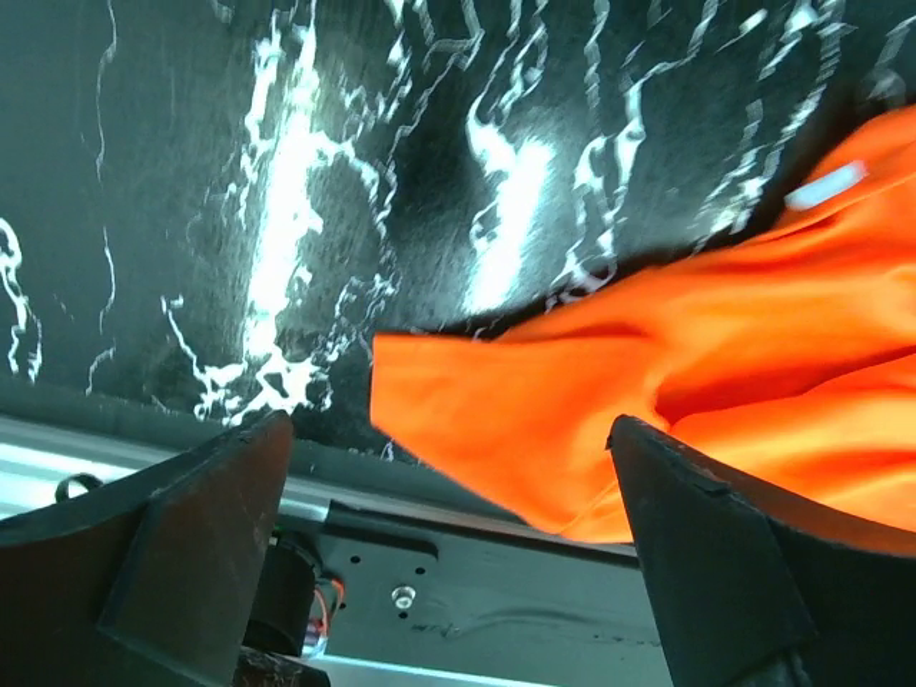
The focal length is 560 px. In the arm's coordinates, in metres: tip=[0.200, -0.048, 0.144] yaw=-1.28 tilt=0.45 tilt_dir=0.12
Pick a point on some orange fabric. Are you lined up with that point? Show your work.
Orange fabric: at (767, 349)
Spot straight below the gripper: (433, 274)
Error right in the picture ≈ 0.160 m
Error up in the picture ≈ -0.030 m
Picture right, in the arm's axes = (cos(yaw), sin(yaw)) = (cos(-1.28), sin(-1.28)) = (0.287, -0.958)
Picture up, in the arm's axes = (-sin(yaw), cos(yaw)) = (0.958, 0.287)
Move = error right × picture right + error up × picture up = 0.160 × (0.287, -0.958) + (-0.030) × (0.958, 0.287) = (0.017, -0.162) m
New position = tip + move = (0.200, -0.048) + (0.017, -0.162) = (0.217, -0.210) m
Distance to move = √(0.017² + (-0.162)²) = 0.163 m
Lined up (within 0.02 m)? 0.163 ≥ 0.02, so no
